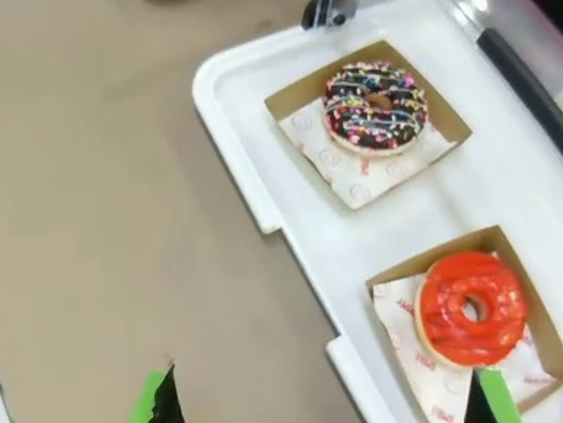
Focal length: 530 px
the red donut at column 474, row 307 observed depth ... 16 in
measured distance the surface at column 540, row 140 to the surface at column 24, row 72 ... 21 in
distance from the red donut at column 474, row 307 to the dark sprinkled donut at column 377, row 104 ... 8 in
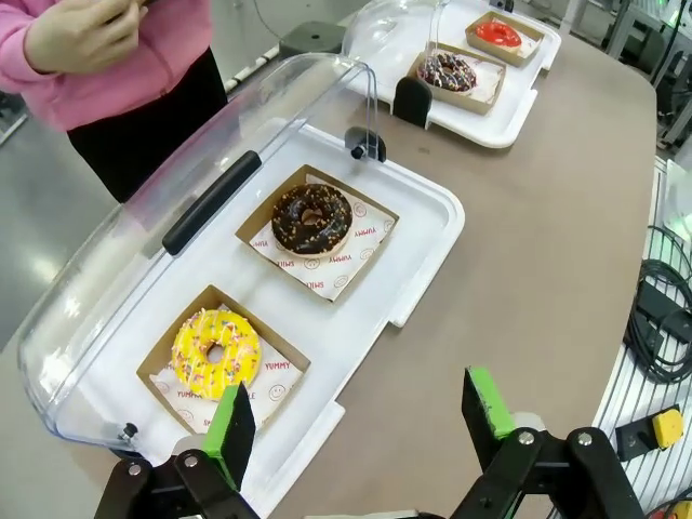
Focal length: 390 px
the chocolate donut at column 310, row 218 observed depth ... 18 in
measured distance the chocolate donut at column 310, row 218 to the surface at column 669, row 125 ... 94 in
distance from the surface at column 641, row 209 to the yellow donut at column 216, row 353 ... 25 in
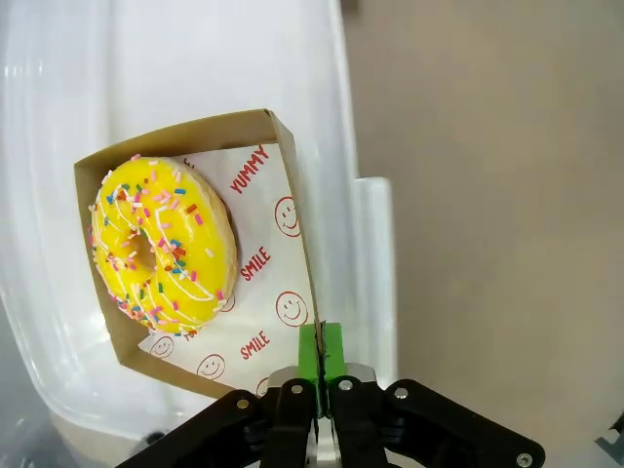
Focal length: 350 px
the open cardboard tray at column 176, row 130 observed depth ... 6 in
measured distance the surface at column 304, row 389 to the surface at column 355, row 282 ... 4 in
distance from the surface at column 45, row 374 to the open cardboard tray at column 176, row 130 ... 10 in
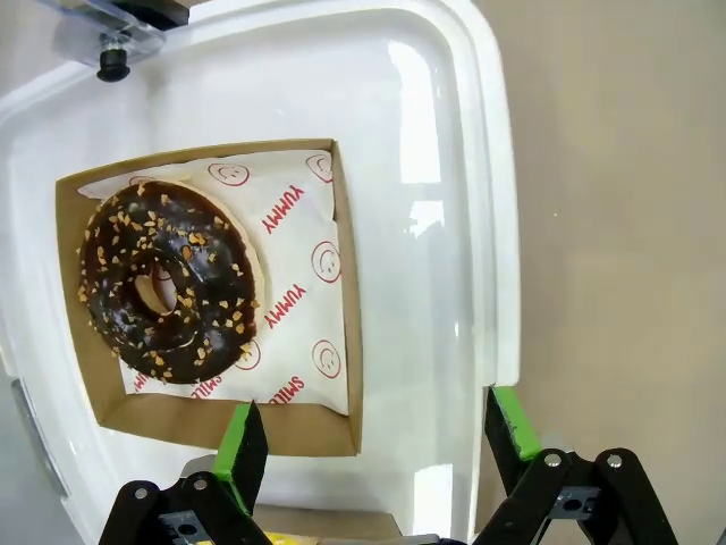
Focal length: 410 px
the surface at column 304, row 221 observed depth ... 7 in
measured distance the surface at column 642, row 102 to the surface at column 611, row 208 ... 2 in
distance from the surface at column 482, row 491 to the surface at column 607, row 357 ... 4 in
